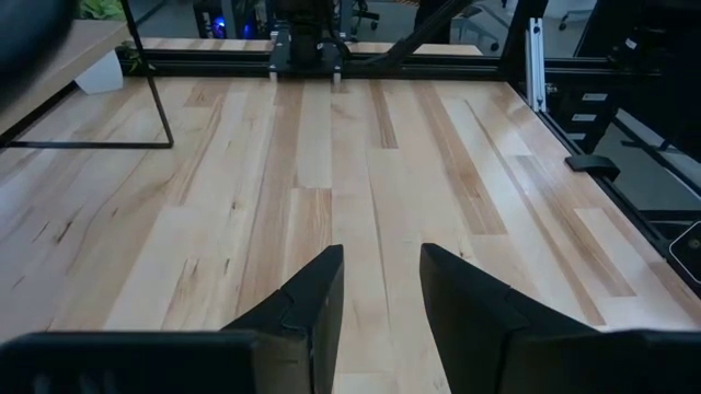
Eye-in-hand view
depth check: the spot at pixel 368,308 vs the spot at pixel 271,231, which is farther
the spot at pixel 271,231
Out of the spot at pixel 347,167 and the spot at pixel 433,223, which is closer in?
the spot at pixel 433,223
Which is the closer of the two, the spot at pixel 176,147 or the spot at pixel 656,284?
the spot at pixel 656,284
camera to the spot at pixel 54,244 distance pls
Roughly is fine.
32 centimetres
